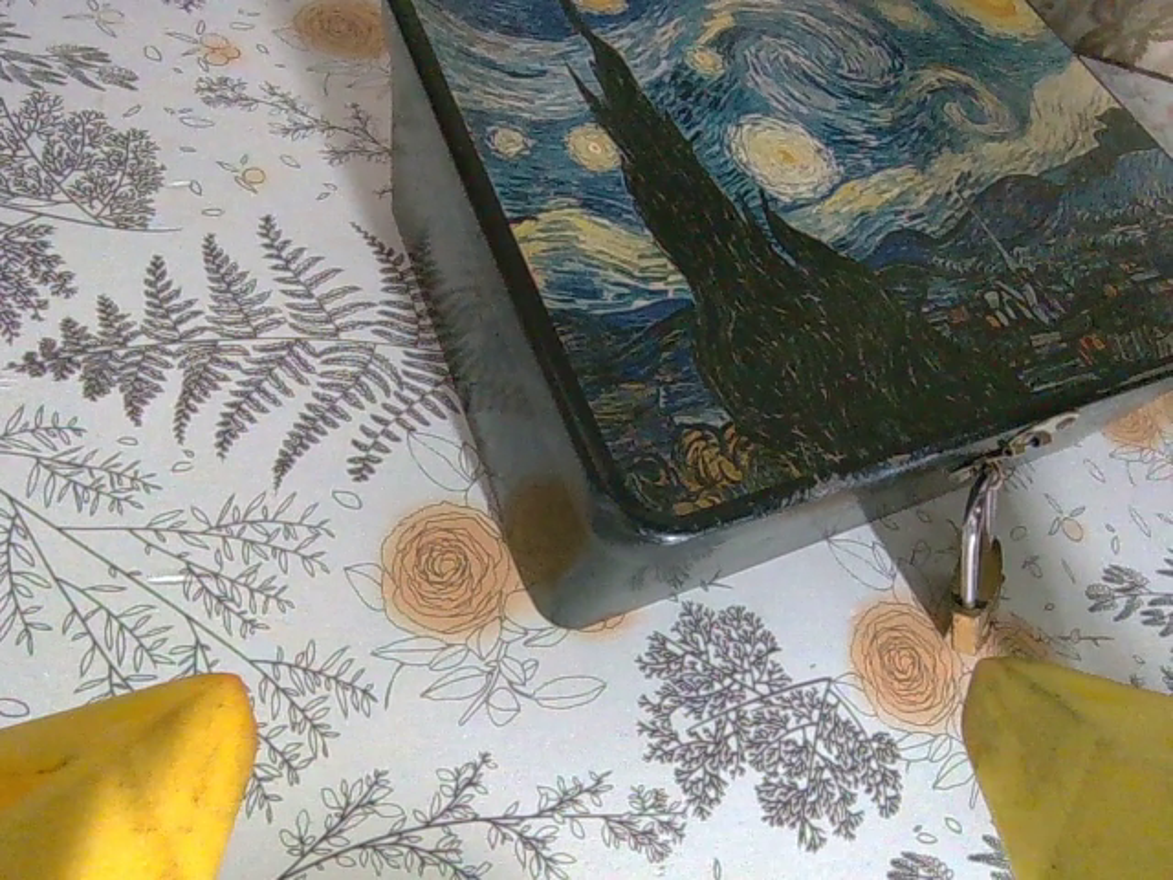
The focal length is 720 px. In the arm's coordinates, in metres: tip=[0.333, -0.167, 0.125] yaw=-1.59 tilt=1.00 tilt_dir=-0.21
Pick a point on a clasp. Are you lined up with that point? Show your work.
Clasp: pixel (1012, 446)
Spot straight below the gripper: (492, 774)
Offset right in the image ≈ 0.116 m
Offset up in the image ≈ 0.069 m
Image right, in the arm's axes = (cos(yaw), sin(yaw)) = (cos(-1.59), sin(-1.59)) = (-0.019, -1.000)
Image up, in the arm's axes = (-sin(yaw), cos(yaw)) = (1.000, -0.019)
Move = offset right × image right + offset up × image up = 0.116 × (-0.019, -1.000) + 0.069 × (1.000, -0.019) = (0.067, -0.117) m
Target = tip + move = (0.333, -0.167) + (0.067, -0.117) = (0.400, -0.284) m
Distance to move = √(0.067² + (-0.117)²) = 0.135 m
Lined up (within 0.02 m)? 0.135 ≥ 0.02, so no
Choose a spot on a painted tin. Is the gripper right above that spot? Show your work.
Painted tin: pixel (770, 241)
Spot straight below the gripper: (492, 774)
Offset right in the image ≈ 0.050 m
Offset up in the image ≈ 0.113 m
Image right, in the arm's axes = (cos(yaw), sin(yaw)) = (cos(-1.59), sin(-1.59)) = (-0.019, -1.000)
Image up, in the arm's axes = (-sin(yaw), cos(yaw)) = (1.000, -0.019)
Move = offset right × image right + offset up × image up = 0.050 × (-0.019, -1.000) + 0.113 × (1.000, -0.019) = (0.112, -0.052) m
Target = tip + move = (0.333, -0.167) + (0.112, -0.052) = (0.445, -0.219) m
Distance to move = √(0.112² + (-0.052)²) = 0.123 m
Lined up (within 0.02 m)? 0.123 ≥ 0.02, so no
